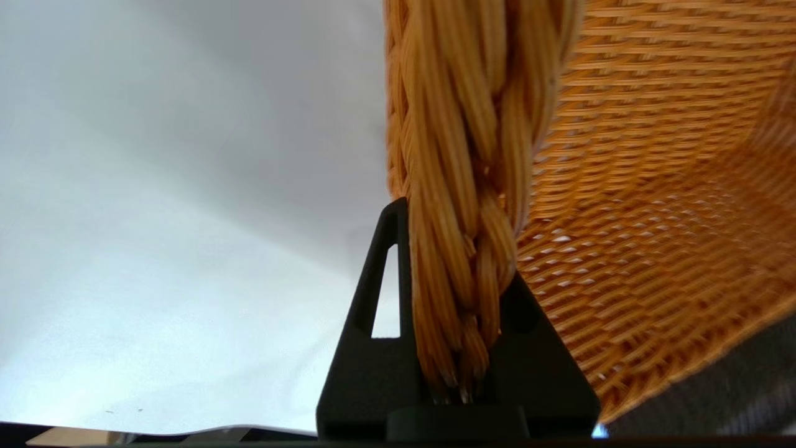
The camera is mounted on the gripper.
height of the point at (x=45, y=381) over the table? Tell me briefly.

Its height is 0.0 centimetres.

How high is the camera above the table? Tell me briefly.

The camera is at 17.4 centimetres.

